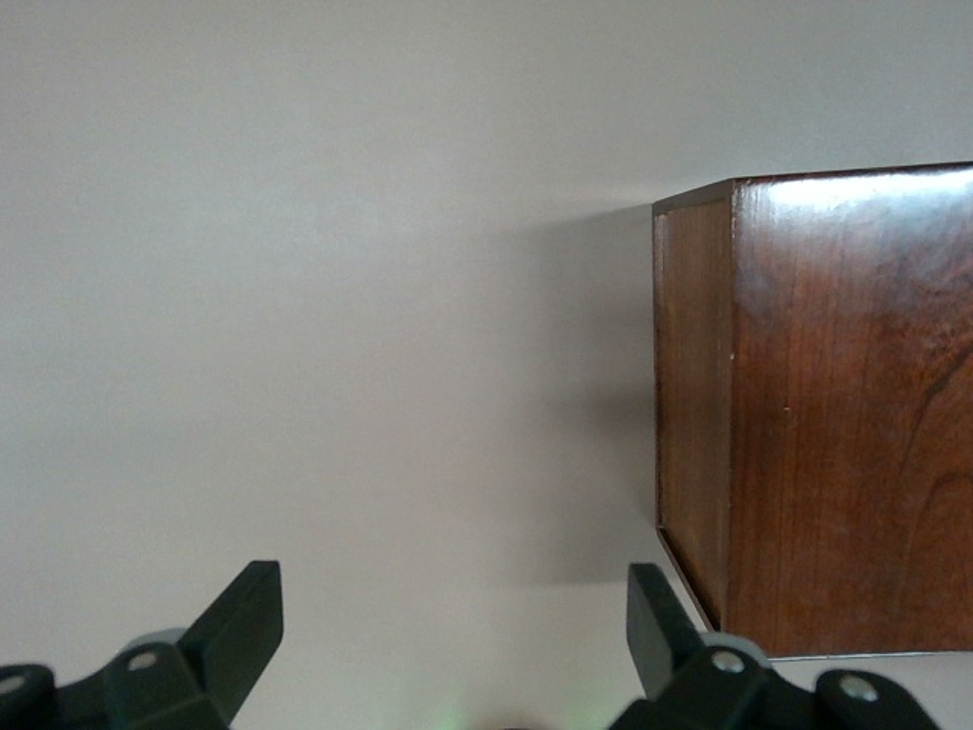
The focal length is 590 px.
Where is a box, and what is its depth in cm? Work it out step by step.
Pixel: (836, 411)
Opposite edges: (812, 174), (820, 655)
Apparent span = sqrt((820 - 812)^2 + (655 - 174)^2) = 481 px
Real span ≈ 34.3 cm
Depth = focal length * real span / apparent span = 590 * 34.3 / 481 = 42.1 cm
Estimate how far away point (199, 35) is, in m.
0.56
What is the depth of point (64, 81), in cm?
57.0
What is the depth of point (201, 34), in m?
0.56
